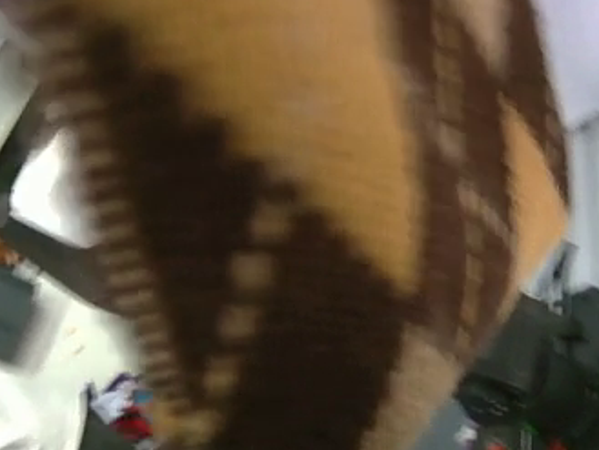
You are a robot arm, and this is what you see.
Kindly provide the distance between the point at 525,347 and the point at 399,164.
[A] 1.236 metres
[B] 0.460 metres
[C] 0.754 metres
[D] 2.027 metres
B
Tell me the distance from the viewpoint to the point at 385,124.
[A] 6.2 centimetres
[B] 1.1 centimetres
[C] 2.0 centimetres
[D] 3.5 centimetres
A
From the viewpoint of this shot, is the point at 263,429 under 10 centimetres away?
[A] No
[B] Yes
B
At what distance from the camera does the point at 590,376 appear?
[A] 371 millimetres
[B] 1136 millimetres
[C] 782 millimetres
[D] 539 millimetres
D
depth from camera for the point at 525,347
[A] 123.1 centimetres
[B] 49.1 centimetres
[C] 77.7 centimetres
B
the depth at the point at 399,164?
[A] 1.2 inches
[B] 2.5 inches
B
